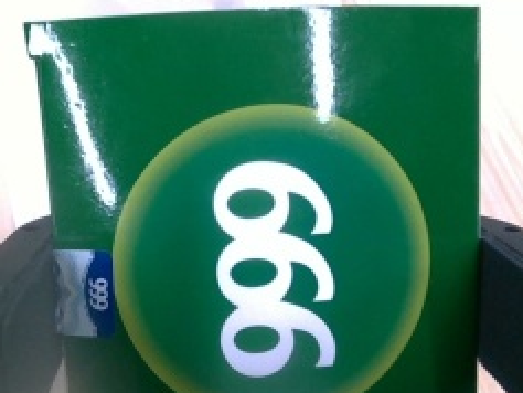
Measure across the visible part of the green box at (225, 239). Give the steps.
Actual size ≈ 7.4 cm
Edges: (55, 241), (476, 238)
Size in pixels = sqrt((476 - 55)^2 + (241 - 238)^2) = 421 px
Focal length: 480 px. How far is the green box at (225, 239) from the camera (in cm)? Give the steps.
Depth = focal length * actual size / size in pixels = 480 * 7.4 / 421 = 8.4 cm
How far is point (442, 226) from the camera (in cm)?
8.2
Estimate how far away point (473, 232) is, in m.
0.083
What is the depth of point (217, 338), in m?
0.083
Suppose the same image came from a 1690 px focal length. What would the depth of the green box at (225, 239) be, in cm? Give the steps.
Depth = focal length * actual size / size in pixels = 1690 * 7.4 / 421 = 29.7 cm
